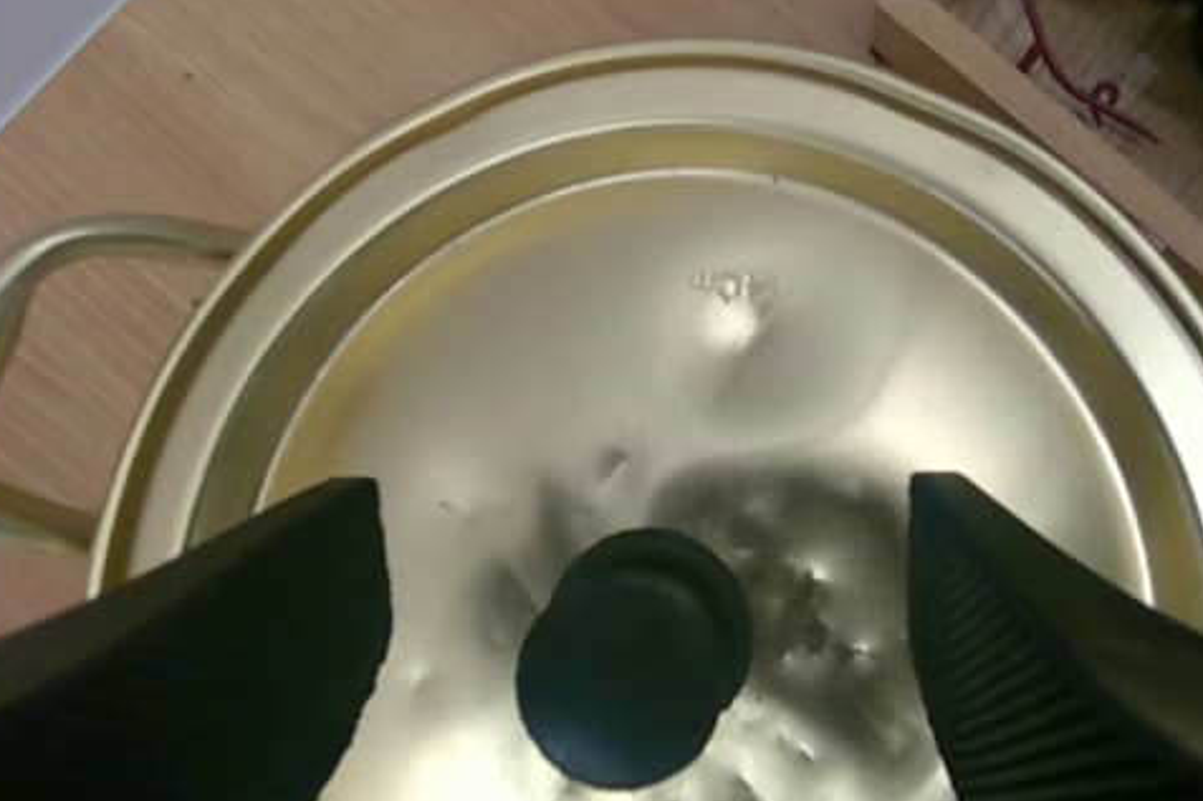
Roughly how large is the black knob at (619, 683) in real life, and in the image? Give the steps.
Actual size ≈ 3.2 cm
Edges: (564, 775), (703, 546)
Size in pixels = √((703 − 564)² + (775 − 546)²) = 268 px
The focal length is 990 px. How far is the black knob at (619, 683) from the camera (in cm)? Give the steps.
Distance from the camera = focal length × actual size / size in pixels = 990 × 3.2 / 268 = 11.8 cm
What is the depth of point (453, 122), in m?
0.150
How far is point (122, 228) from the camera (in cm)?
14.6
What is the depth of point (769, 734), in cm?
13.1
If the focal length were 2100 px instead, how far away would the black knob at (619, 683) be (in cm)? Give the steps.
Distance from the camera = focal length × actual size / size in pixels = 2100 × 3.2 / 268 = 25.1 cm
